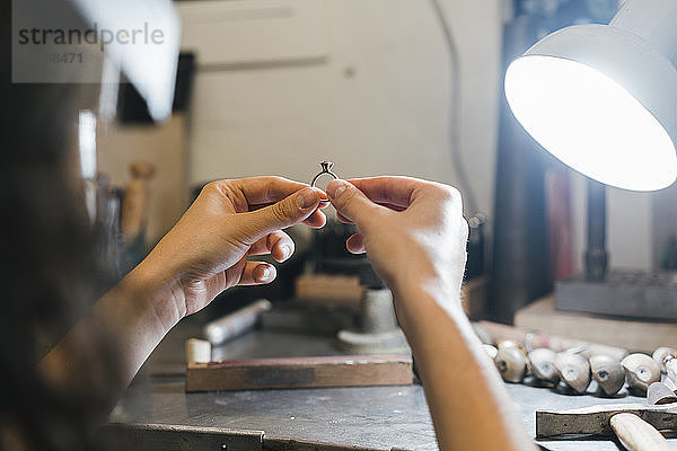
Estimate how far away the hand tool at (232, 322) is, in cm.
116.0
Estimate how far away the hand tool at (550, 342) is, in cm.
95.9
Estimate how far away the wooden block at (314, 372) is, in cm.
86.8
